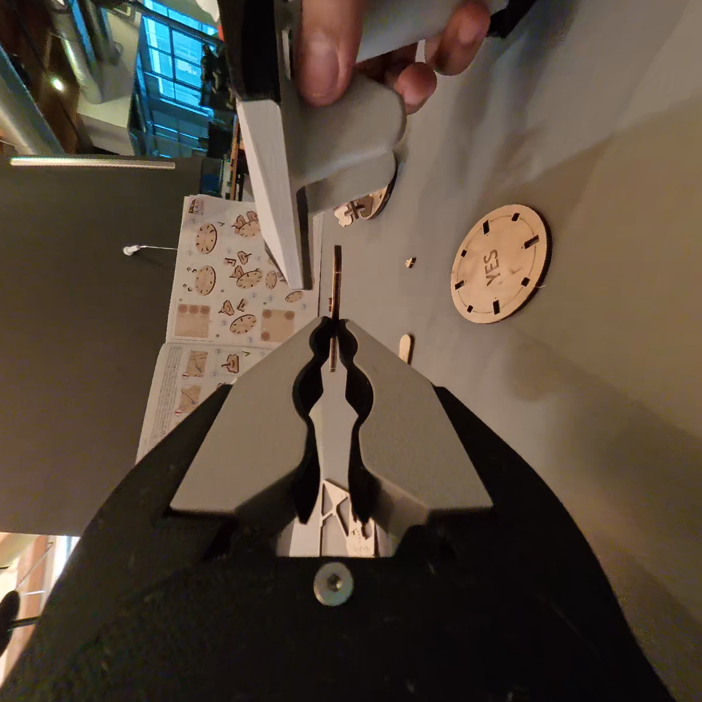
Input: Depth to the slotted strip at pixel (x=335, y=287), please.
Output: about 5.4 inches
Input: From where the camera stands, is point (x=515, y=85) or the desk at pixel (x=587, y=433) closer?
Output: the desk at pixel (x=587, y=433)
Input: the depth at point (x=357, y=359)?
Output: about 4.2 inches
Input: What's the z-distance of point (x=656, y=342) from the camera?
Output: about 3.9 inches
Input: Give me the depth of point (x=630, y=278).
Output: about 4.3 inches
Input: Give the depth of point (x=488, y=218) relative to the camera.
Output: about 6.4 inches
